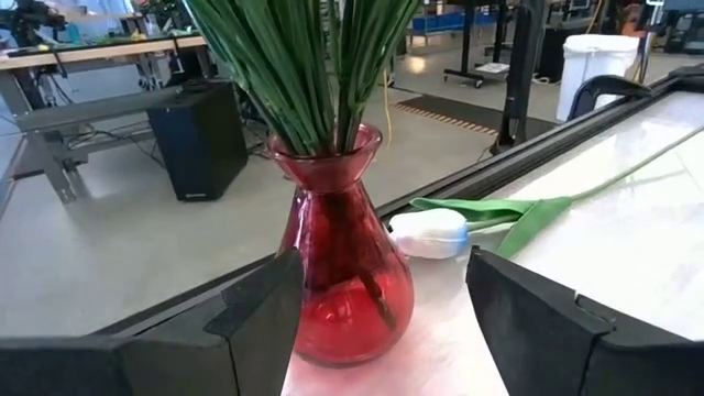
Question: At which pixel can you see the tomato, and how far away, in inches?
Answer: Not in frame.

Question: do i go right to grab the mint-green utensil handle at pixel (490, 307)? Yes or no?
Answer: Not in the image.

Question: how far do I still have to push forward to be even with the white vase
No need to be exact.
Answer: Not visible.

